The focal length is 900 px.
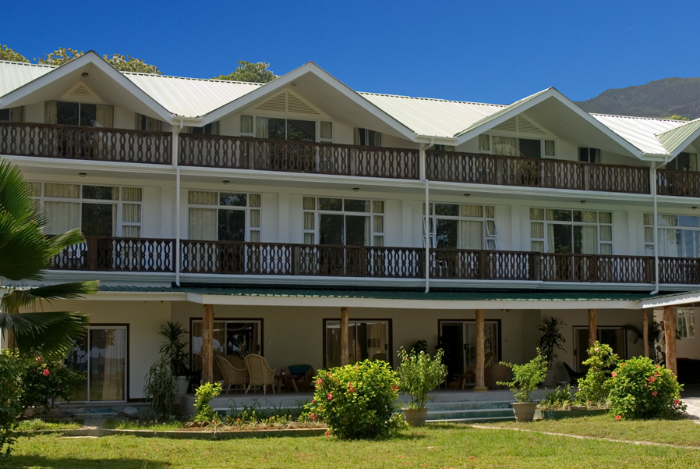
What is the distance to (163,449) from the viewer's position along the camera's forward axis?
1335cm

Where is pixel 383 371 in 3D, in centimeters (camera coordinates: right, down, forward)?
(54, 222, 1465)

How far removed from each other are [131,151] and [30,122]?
2323mm

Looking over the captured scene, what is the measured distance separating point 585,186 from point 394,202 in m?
5.44

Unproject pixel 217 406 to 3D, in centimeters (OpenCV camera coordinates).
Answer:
(-265, 344, 1808)

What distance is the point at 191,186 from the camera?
74.8 ft

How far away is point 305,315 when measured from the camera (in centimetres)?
2331

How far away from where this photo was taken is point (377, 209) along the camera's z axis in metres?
24.7

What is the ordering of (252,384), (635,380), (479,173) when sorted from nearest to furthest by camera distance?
1. (635,380)
2. (252,384)
3. (479,173)

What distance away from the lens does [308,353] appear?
2323 cm

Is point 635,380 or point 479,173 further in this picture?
point 479,173

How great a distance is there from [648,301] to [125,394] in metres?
12.7

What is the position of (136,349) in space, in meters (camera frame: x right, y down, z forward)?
(-5.06, 2.74, 21.43)

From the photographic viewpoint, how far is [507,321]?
25833 mm

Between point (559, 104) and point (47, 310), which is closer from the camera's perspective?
point (47, 310)

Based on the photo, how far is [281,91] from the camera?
23709 mm

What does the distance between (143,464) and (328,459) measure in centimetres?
240

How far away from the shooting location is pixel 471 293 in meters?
23.0

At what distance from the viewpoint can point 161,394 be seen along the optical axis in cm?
1929

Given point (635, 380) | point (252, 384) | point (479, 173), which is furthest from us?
point (479, 173)

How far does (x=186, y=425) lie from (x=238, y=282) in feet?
20.0

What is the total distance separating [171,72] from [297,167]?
1485 cm

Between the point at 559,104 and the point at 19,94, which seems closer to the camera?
the point at 19,94
